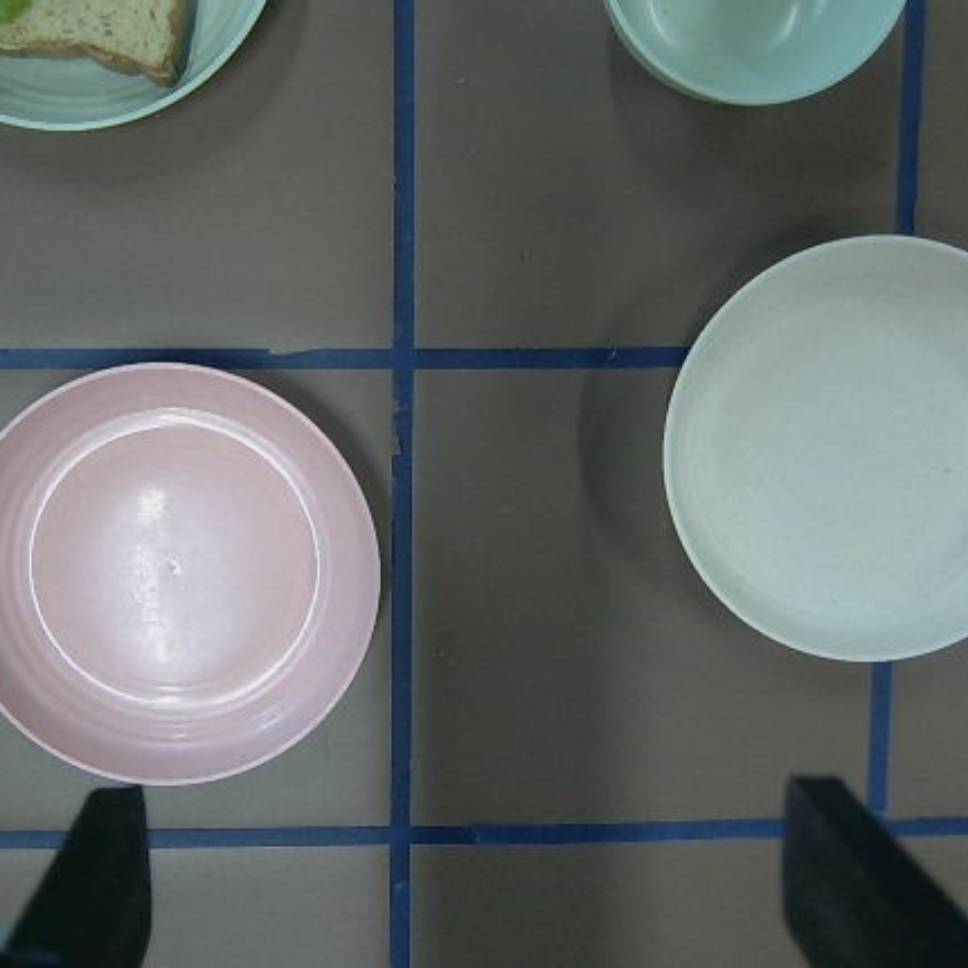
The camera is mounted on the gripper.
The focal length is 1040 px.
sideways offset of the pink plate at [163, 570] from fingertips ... Left: 12.0 centimetres
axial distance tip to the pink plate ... 34.5 centimetres
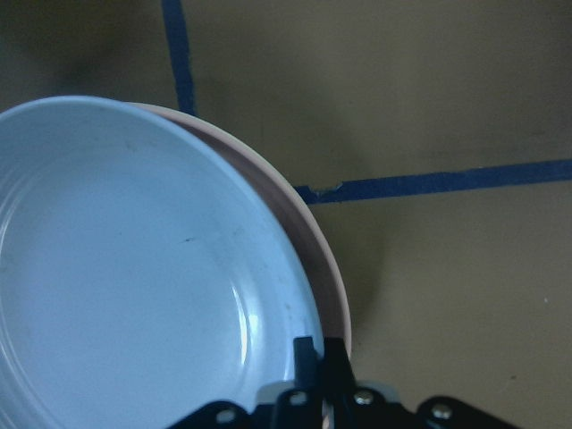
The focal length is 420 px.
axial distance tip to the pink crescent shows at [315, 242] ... 4.1 centimetres
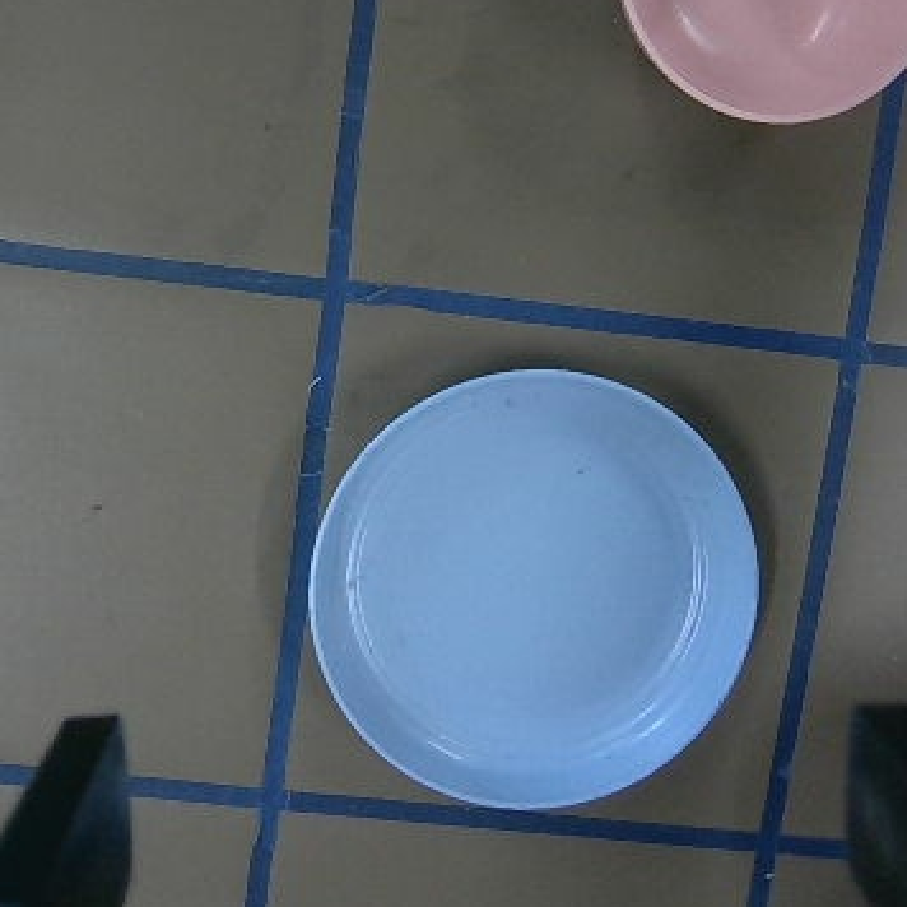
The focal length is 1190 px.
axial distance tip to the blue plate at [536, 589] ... 36.9 centimetres
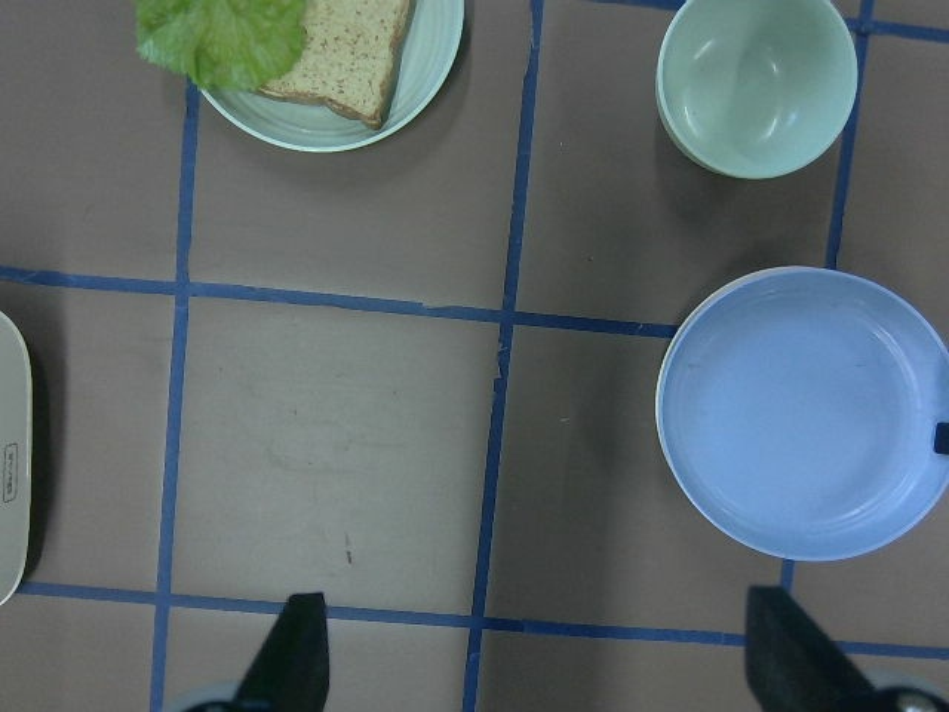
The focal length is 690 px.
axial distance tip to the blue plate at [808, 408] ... 36.5 centimetres
